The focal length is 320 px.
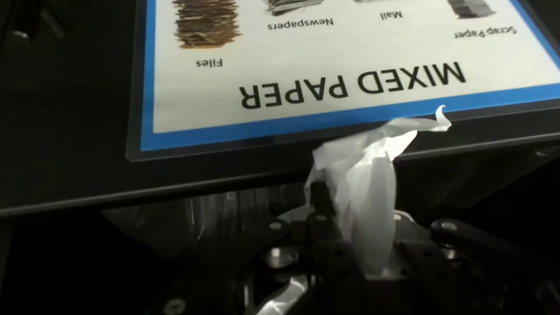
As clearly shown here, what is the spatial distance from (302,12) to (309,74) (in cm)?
5.9

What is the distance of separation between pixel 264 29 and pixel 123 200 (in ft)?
0.481

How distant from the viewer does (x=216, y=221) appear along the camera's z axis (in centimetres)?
48.7

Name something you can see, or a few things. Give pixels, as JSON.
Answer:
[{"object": "clear plastic liner", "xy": [215, 218]}]

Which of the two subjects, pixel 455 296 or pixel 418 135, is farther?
pixel 418 135

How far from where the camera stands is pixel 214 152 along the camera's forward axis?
0.184 meters

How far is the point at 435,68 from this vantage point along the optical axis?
0.214m

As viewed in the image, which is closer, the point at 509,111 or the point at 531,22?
the point at 509,111

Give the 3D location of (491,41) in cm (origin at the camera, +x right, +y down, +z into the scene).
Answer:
(14.8, -8.3, 22.6)

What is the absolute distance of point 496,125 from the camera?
0.195 meters

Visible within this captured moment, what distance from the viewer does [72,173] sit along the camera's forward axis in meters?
0.177

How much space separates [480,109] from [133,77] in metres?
0.221

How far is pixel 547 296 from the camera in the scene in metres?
0.091

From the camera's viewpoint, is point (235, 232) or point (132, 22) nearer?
point (132, 22)

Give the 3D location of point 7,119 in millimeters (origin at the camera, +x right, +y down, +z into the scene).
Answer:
(-163, -24, 191)

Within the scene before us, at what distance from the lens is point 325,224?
12.2 centimetres

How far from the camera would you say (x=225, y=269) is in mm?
96

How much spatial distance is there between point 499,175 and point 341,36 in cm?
23.4
